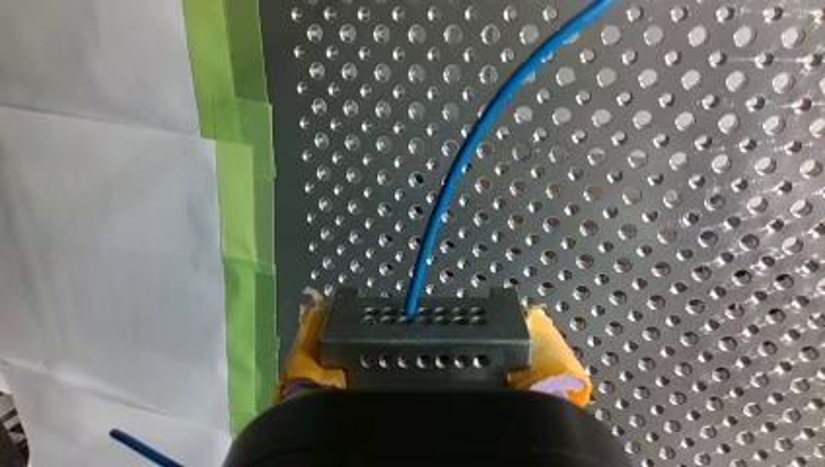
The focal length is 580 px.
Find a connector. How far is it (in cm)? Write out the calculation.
Position in the image: (427, 335)
Endpoints: (322, 338), (528, 338)
Apparent size = 528 − 322 = 206 px
Actual size ≈ 4.4 cm
Distance = focal length × actual size / apparent size = 580 × 4.4 / 206 = 12.4 cm
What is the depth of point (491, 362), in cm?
12.4
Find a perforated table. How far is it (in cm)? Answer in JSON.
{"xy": [681, 244], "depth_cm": 31.6}
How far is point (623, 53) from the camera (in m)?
0.292
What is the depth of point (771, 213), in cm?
29.9
